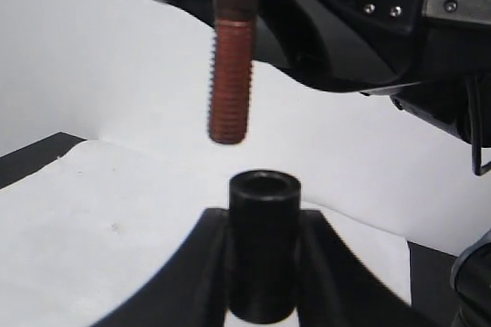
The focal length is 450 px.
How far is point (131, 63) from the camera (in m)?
0.74
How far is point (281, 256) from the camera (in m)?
0.10
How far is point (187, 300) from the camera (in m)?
0.07
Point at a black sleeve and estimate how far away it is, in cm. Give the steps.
Position in the image: (264, 244)
Edges: (264, 170), (264, 323)
Size in the image = 323 - 170 = 153 px
Actual size: about 3.5 cm
Depth = focal length * actual size / size in the image = 450 * 3.5 / 153 = 10.3 cm
